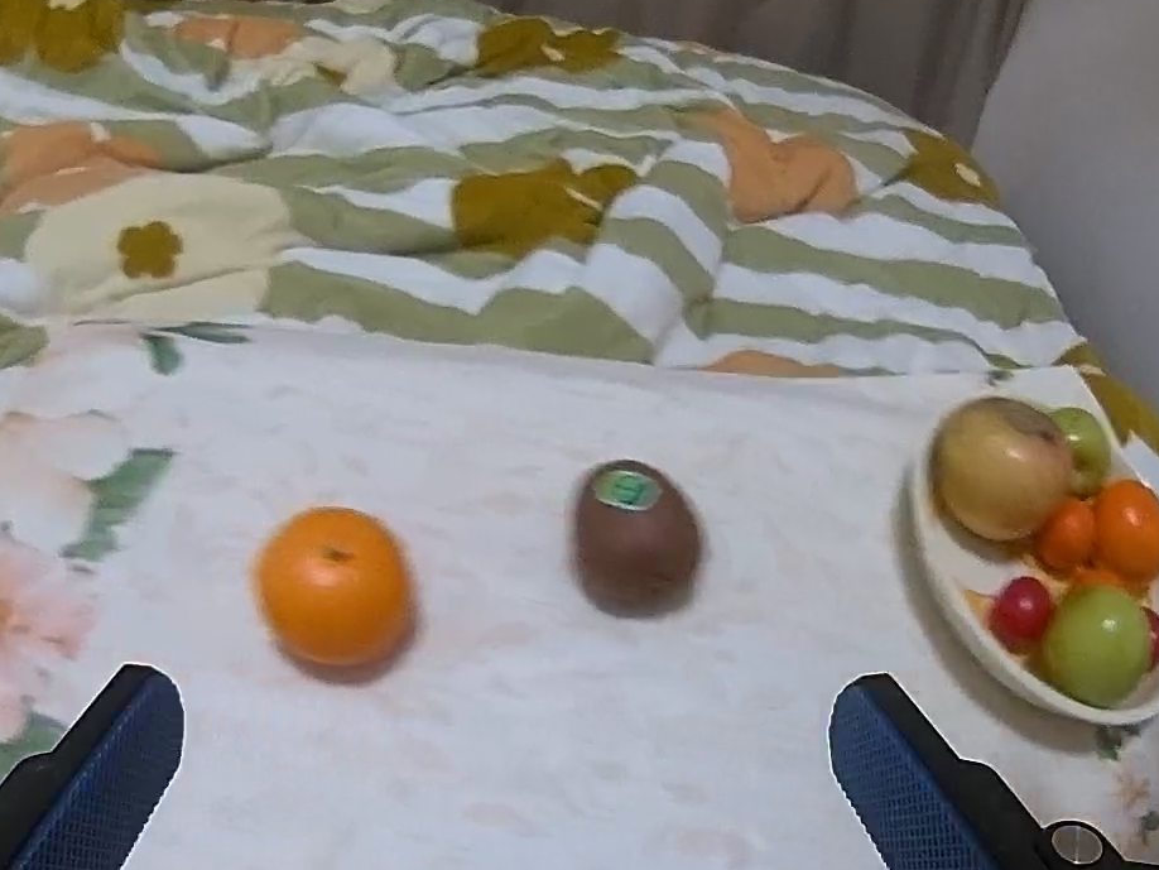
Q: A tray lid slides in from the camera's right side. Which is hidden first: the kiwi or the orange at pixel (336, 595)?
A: the kiwi
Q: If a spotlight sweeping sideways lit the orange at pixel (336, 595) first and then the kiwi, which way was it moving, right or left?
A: right
